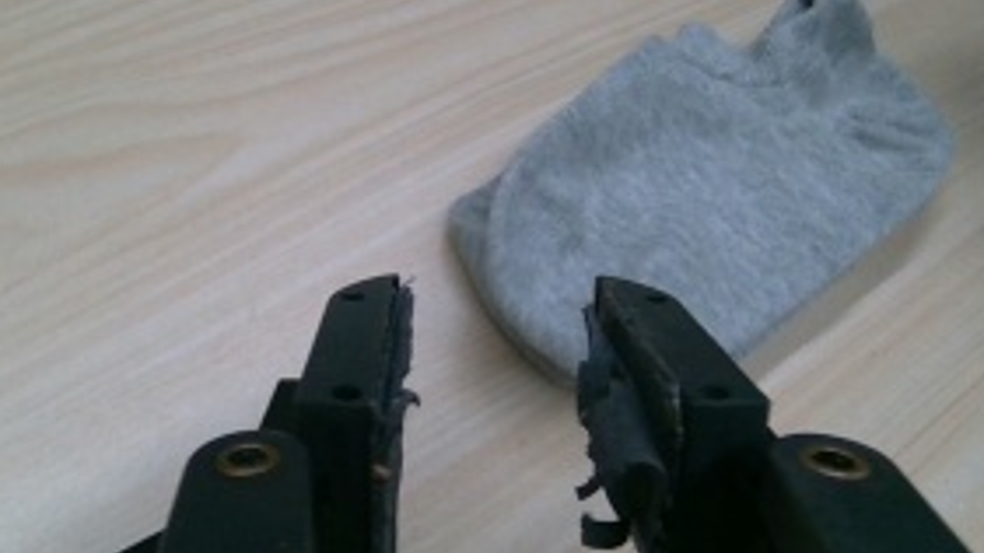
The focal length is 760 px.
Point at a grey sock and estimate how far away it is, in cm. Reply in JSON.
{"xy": [730, 166], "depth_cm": 20.7}
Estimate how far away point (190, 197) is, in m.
0.19
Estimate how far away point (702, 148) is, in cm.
20.8
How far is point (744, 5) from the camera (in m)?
0.27
